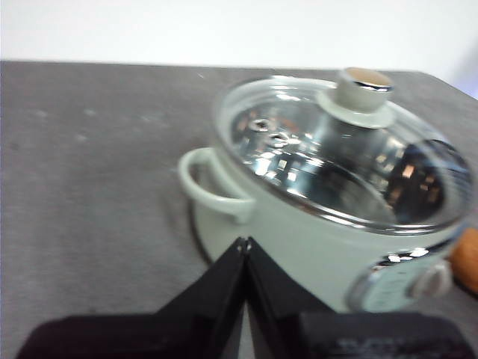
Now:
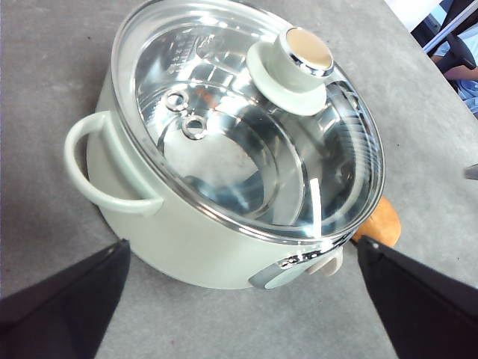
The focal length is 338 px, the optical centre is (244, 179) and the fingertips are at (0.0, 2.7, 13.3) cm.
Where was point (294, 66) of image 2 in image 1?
[359, 88]
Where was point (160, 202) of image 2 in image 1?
[252, 203]
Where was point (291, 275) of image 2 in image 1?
[391, 296]
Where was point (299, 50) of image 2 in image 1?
[360, 78]
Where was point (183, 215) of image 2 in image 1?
[273, 213]
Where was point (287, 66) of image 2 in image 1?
[353, 90]
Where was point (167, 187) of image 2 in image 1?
[257, 187]
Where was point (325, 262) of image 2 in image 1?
[428, 278]
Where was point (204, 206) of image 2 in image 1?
[291, 198]
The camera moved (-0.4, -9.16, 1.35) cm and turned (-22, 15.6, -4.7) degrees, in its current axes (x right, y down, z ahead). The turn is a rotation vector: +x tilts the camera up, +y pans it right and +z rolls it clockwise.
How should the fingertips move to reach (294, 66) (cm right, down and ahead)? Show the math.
In image 1: (359, 88)
Lens distortion: small
Corrected for the turn = (359, 88) rotated by (22, -15.6, 4.7) degrees = (288, -57)
Parallax in y = -57 − 66 = -123 px
Pixels from centre = -57 − 179 = -236 px
Depth = (focal length × move down − pixels from centre × move ahead) ÷ parallax = (338 × (-9.16) − (-236) × 1.35) ÷ (-123) = (-3096.08 − (-318.6)) ÷ (-123) = -2777.48 ÷ (-123) = 22.6 cm
Right of the camera = (x − centre x) × depth ÷ focal length = (294 − 244) × 22.6 ÷ 338 = 3.3 cm
Down from the camera = (y − centre y) × depth ÷ focal length = (66 − 179) × 22.6 ÷ 338 = -7.6 cm
From the fingertips = (right, down, depth) − fingertips = (3.3, -7.6, 22.6) − (0.0, 2.7, 13.3) = (3.3, -10.3, 9.3) cm
Would the fingertips close on that exact spot? no
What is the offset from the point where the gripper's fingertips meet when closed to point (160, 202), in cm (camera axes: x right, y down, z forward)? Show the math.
In image 1: (252, 203)
Lens distortion: small
Corrected for the turn = (252, 203) rotated by (22, -15.6, 4.7) degrees = (159, 64)
Parallax in y = 64 − 202 = -138 px
Pixels from centre = 64 − 179 = -115 px
Depth = (focal length × move down − pixels from centre × move ahead) ÷ parallax = (338 × (-9.16) − (-115) × 1.35) ÷ (-138) = (-3096.08 − (-155.25)) ÷ (-138) = -2940.83 ÷ (-138) = 21.3 cm
Right of the camera = (x − centre x) × depth ÷ focal length = (160 − 244) × 21.3 ÷ 338 = -5.3 cm
Down from the camera = (y − centre y) × depth ÷ focal length = (202 − 179) × 21.3 ÷ 338 = 1.4 cm
From the fingertips = (right, down, depth) − fingertips = (-5.3, 1.4, 21.3) − (0.0, 2.7, 13.3) = (-5.3, -1.3, 8.0) cm
Would the fingertips close on that exact spot? no
